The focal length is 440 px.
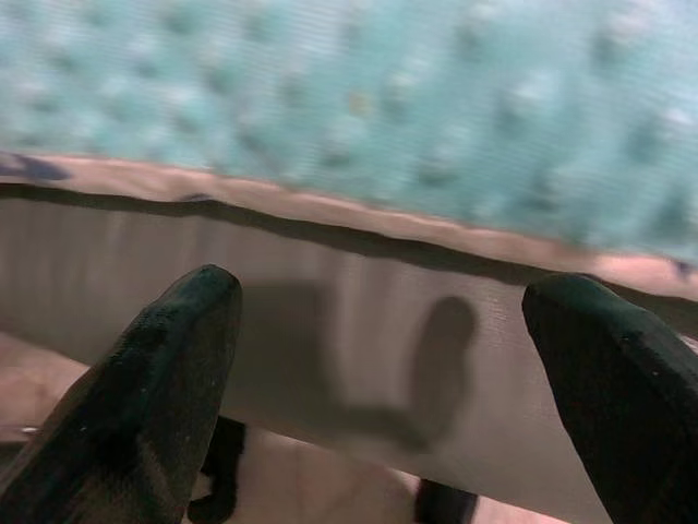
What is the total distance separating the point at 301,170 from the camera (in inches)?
4.39

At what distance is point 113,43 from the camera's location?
0.113m

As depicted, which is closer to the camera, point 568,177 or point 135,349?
point 135,349

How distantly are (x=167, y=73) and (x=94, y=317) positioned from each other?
15.3 centimetres

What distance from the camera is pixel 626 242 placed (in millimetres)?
97

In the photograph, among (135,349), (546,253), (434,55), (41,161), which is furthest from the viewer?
(41,161)

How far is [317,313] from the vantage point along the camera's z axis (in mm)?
179

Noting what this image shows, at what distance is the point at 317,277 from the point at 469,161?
9.7 centimetres

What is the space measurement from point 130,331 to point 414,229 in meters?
0.075

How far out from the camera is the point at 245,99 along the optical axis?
0.106 metres

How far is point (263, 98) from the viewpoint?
0.341 feet

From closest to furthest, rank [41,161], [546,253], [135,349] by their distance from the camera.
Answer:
[135,349] → [546,253] → [41,161]

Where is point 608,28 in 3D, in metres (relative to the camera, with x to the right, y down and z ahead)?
(0.046, -0.041, 0.079)

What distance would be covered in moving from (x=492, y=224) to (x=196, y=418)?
0.076m

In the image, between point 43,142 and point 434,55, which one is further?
point 43,142

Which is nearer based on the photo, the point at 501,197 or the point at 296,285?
the point at 501,197

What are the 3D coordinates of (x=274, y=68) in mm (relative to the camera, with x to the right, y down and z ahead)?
(-17, -43, 99)

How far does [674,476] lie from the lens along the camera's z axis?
60 millimetres

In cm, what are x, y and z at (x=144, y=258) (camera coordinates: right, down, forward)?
(-9.4, -0.1, 20.1)

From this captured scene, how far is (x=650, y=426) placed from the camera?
2.46 inches

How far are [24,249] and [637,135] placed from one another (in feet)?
0.858

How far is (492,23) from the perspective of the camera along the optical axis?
0.083 m
